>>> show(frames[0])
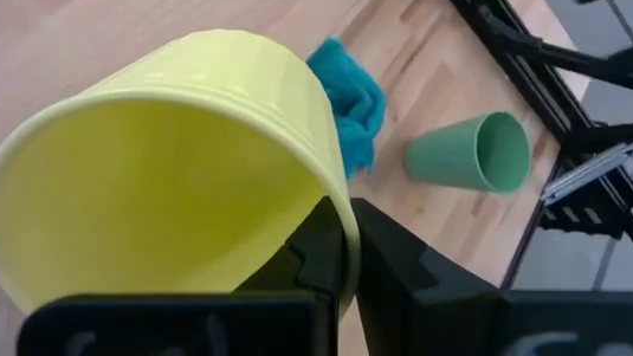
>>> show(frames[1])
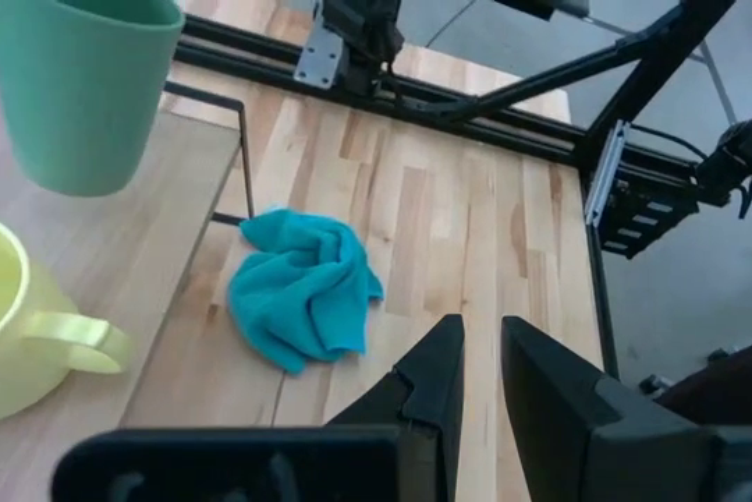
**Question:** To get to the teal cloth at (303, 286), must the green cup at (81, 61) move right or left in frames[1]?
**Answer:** Right

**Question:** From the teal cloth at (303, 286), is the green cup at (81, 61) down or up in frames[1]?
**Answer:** Up

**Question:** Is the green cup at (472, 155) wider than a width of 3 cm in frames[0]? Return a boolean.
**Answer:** True

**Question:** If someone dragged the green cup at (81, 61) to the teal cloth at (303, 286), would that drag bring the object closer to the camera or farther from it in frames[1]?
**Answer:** Farther

